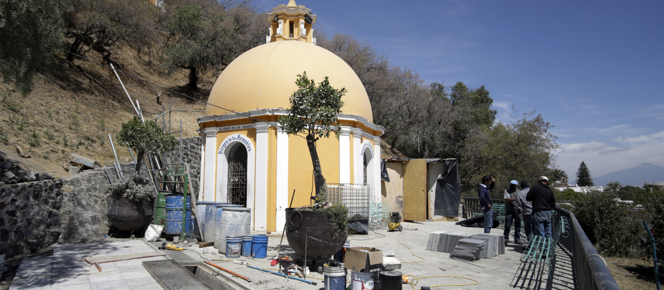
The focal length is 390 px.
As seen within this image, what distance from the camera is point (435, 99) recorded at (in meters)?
28.3

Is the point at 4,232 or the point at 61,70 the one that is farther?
the point at 61,70

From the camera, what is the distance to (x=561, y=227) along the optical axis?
8.59m

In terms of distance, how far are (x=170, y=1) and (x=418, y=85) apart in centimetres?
2659

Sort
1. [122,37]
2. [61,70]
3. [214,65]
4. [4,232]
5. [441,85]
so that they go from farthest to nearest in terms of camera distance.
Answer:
[441,85]
[214,65]
[122,37]
[61,70]
[4,232]

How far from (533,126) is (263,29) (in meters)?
20.2

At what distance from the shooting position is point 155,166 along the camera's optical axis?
54.9ft

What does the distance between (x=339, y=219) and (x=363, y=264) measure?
1033 millimetres

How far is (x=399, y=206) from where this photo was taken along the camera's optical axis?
17.2 meters

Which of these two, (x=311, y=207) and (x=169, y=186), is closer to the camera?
(x=311, y=207)

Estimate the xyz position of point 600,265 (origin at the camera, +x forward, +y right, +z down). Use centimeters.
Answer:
(278, 193, 87)

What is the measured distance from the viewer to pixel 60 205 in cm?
952

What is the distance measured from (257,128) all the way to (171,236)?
4.24 m

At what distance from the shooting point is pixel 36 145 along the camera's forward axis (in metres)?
12.9

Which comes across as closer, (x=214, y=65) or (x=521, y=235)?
(x=521, y=235)

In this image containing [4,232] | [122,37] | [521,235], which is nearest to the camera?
[4,232]

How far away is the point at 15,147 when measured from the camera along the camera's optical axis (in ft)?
38.8

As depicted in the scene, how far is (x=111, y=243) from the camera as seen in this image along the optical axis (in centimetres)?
965

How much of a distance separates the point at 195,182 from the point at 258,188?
6.16 meters

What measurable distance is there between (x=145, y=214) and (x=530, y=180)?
71.0ft

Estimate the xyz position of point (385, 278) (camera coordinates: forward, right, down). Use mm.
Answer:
(5191, 717, 1799)

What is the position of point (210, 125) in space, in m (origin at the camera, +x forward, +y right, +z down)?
(13.83, -4.35, -0.69)

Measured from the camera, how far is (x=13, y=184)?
795 centimetres
